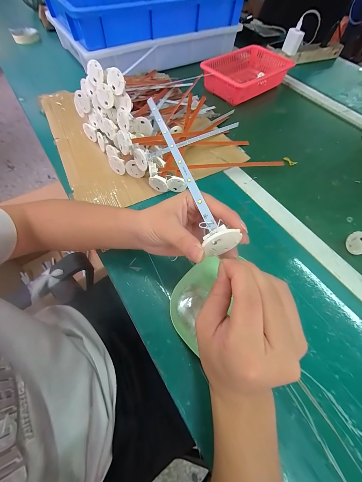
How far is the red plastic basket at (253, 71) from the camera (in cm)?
56.4
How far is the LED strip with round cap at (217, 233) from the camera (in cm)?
23.0
